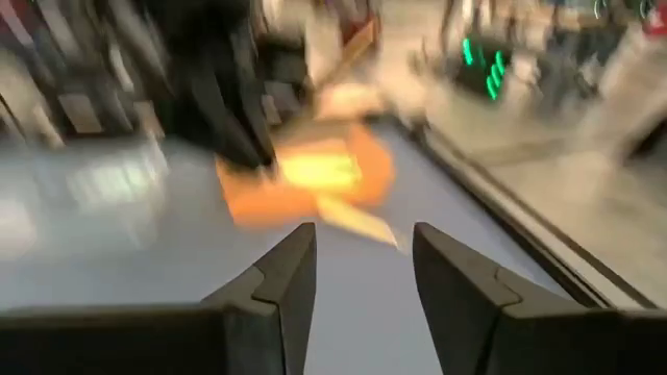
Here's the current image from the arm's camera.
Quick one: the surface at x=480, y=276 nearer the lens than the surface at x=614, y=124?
yes
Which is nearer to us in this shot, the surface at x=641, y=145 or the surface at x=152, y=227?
the surface at x=152, y=227
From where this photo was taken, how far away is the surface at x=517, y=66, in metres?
around 3.21 metres
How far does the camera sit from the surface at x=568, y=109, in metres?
around 3.19 metres
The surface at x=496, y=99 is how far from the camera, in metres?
around 3.39 metres
